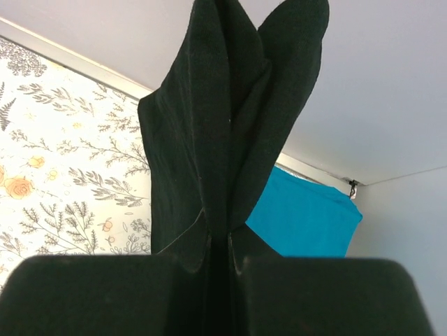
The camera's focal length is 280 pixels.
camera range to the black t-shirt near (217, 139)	10 cm
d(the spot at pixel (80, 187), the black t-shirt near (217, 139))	33 cm
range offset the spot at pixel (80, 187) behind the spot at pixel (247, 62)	27 cm
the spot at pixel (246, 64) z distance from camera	11 cm
